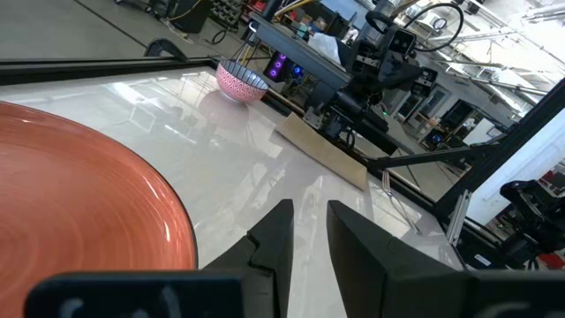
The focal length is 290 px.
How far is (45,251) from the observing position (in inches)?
6.49

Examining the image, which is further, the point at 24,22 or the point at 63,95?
the point at 24,22

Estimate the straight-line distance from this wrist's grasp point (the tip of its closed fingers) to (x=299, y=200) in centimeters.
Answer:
32.2

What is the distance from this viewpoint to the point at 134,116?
0.374 metres

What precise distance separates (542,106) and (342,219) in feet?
2.516

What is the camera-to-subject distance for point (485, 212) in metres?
0.720

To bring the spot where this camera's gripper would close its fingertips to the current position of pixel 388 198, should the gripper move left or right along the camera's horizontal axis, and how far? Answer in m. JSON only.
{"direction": "right", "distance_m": 0.216}

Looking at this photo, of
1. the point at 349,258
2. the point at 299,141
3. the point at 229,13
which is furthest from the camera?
the point at 229,13

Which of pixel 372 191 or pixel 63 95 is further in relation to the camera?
pixel 372 191

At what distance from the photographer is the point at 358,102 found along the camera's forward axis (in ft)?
2.285

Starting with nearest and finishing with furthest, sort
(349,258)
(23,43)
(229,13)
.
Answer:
(349,258), (23,43), (229,13)

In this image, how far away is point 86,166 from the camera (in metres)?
0.220

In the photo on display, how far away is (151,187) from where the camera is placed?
236 millimetres

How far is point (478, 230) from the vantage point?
67.6 cm

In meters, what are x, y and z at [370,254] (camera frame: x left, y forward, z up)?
(-0.019, 0.064, -0.021)

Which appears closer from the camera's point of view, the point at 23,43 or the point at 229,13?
the point at 23,43

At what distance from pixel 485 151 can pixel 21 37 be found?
88.50 inches

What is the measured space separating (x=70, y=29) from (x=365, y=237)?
2539mm

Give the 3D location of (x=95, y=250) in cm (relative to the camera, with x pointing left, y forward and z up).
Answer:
(12.1, 18.1, -5.7)

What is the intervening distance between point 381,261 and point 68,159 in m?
0.243

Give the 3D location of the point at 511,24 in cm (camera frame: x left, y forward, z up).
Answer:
(-298.9, 372.9, 180.9)

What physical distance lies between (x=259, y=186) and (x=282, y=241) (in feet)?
1.089

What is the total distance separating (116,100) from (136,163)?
0.613ft

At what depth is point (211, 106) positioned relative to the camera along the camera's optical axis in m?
0.513

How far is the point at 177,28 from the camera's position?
3.060 metres

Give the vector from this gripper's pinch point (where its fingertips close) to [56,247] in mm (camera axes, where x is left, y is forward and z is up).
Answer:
(148, 61, -33)

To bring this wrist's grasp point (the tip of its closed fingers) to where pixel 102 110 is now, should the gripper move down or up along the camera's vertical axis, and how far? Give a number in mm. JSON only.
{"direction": "up", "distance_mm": 82}
